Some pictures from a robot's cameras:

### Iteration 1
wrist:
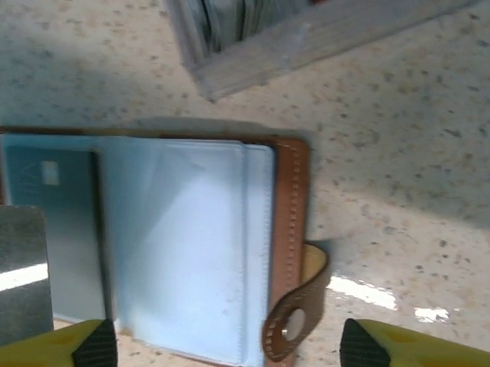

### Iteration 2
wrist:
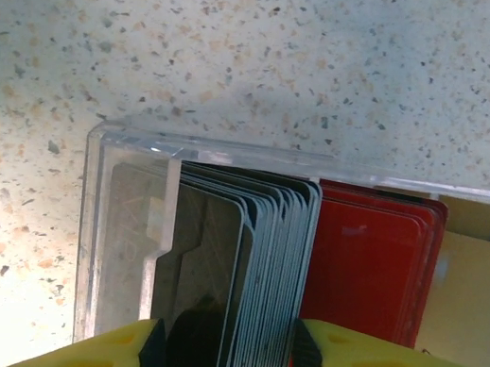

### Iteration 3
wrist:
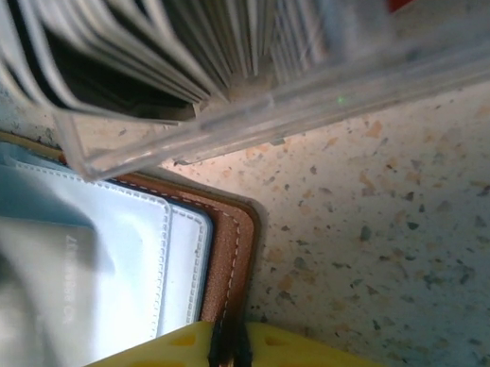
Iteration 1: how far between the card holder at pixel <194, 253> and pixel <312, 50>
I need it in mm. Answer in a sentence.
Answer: Between the card holder at pixel <194, 253> and pixel <312, 50>, the distance is 89 millimeters.
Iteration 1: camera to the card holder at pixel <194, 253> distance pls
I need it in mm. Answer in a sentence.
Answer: Seen from the camera, the card holder at pixel <194, 253> lies at a depth of 151 millimeters.
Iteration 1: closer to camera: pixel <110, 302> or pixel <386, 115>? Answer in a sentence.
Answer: Of the two, pixel <110, 302> and pixel <386, 115>, the one nearest the camera is pixel <386, 115>.
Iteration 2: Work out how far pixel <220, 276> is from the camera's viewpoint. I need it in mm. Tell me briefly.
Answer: The z-distance from the camera to pixel <220, 276> is 78 millimeters.
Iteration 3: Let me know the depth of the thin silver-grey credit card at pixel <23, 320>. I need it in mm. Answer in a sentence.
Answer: The camera is separated from the thin silver-grey credit card at pixel <23, 320> by 103 millimeters.
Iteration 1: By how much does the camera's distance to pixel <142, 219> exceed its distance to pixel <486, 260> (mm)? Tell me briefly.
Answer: The extra depth of pixel <142, 219> over pixel <486, 260> is 29 millimeters.
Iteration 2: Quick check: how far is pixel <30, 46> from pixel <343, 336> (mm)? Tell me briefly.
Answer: The Euclidean distance from pixel <30, 46> to pixel <343, 336> measures 114 millimeters.
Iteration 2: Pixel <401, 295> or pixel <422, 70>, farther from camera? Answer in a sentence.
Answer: Given pixel <401, 295> and pixel <422, 70>, the farther one from the lens is pixel <422, 70>.
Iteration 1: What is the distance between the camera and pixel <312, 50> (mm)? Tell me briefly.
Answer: The distance between the lens and pixel <312, 50> is 129 millimeters.
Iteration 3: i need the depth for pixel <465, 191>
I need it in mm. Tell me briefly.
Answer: The camera's distance to pixel <465, 191> comes out to 68 millimeters.
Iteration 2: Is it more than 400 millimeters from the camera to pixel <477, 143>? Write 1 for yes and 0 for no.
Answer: 0
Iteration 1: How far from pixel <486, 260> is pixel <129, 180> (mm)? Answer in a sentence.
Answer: The direct distance between pixel <129, 180> and pixel <486, 260> works out to 135 millimeters.
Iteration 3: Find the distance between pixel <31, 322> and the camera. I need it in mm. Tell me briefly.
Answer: Measured from the camera, pixel <31, 322> is 103 millimeters away.
